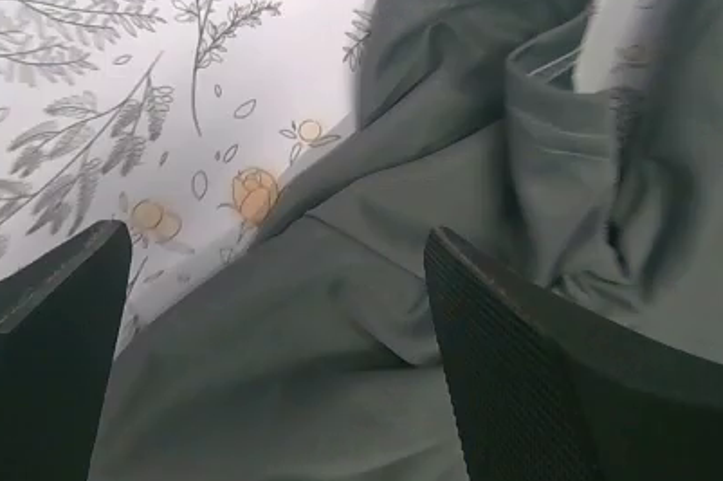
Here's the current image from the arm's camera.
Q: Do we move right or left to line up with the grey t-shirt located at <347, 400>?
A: Right.
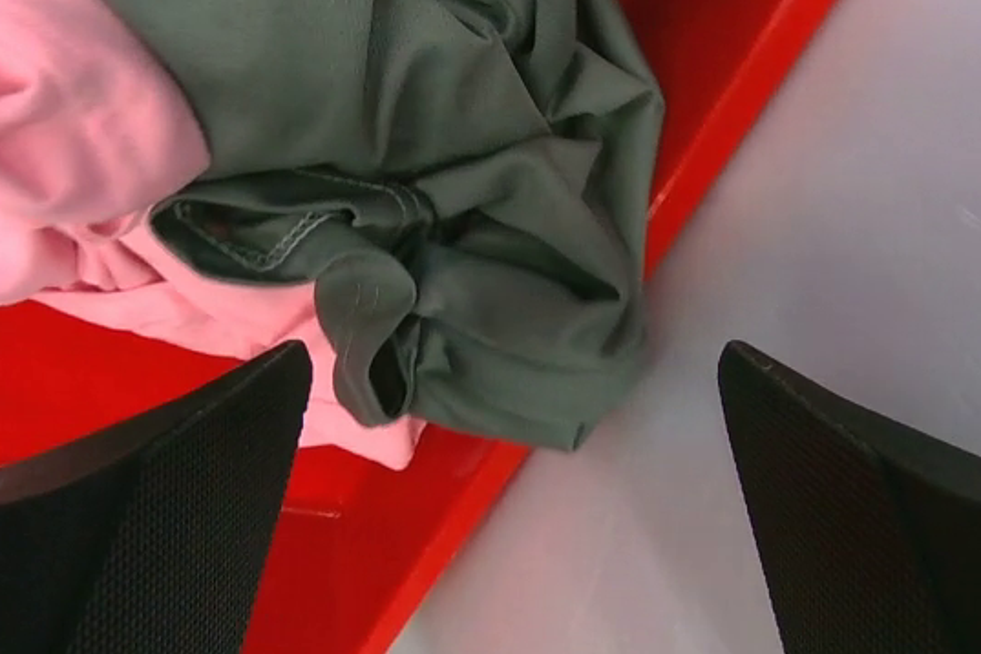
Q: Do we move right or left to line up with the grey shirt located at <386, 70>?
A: Left.
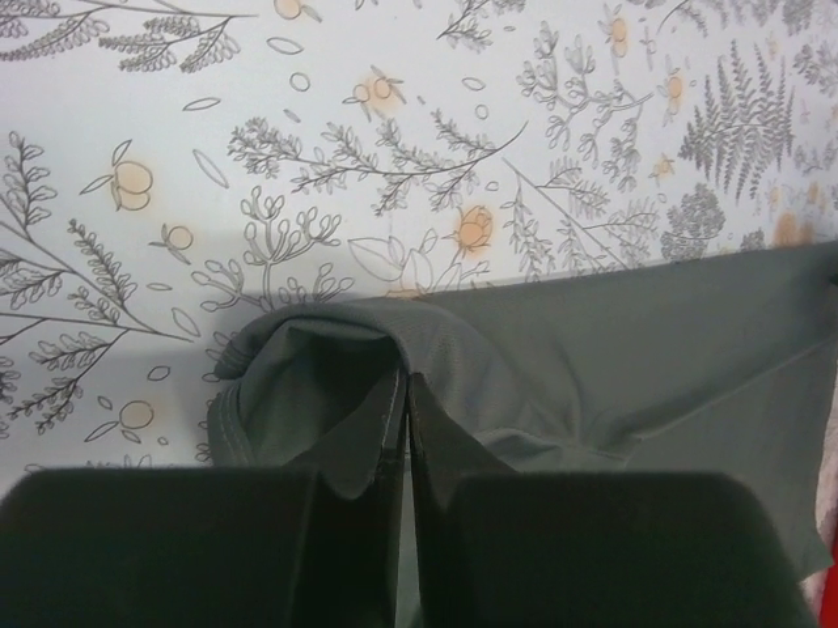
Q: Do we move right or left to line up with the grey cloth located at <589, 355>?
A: Right.
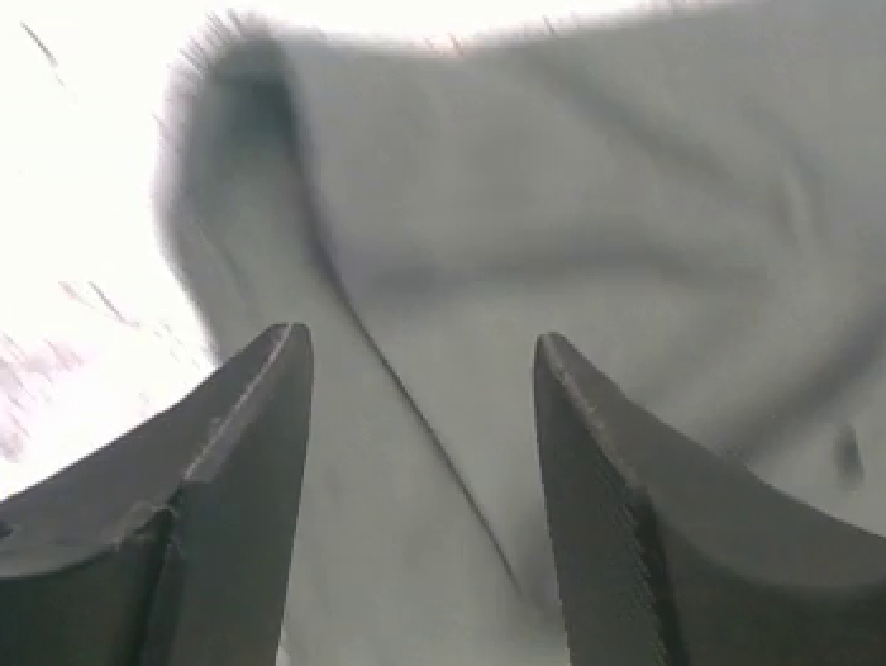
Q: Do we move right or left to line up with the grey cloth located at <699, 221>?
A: Right.
